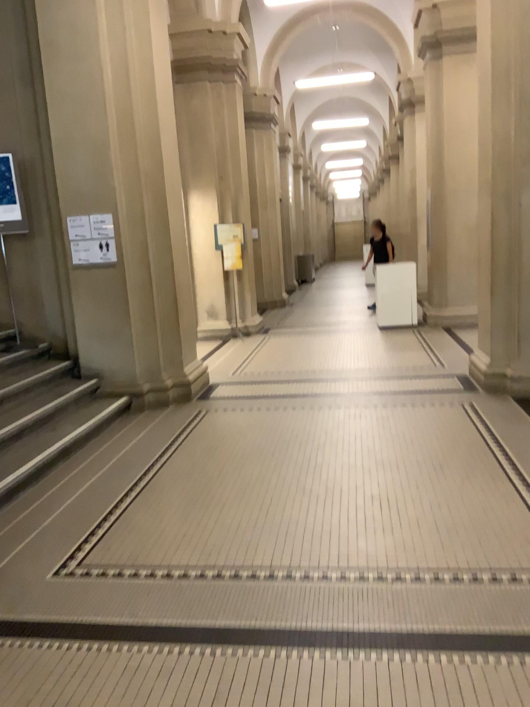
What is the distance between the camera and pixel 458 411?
4.83 m

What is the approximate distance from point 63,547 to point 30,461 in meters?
1.11

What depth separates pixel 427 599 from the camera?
240 cm

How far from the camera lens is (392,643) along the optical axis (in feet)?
7.11

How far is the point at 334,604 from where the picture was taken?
2.41m

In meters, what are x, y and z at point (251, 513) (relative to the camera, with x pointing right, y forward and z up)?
(-0.08, 3.28, -0.90)

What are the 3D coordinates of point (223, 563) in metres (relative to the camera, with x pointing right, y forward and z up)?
(-0.20, 2.79, -1.00)

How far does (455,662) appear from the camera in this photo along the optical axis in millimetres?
2047

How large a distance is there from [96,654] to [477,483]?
7.44 ft

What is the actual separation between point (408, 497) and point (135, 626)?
1.67 meters

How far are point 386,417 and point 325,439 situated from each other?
695mm

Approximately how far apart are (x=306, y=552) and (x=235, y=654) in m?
0.75

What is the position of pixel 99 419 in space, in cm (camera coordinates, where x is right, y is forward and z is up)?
(-138, 489, -56)

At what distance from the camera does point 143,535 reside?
10.2ft

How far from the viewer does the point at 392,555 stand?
2754mm

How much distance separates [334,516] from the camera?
3176mm

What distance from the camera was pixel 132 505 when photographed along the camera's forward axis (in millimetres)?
3473
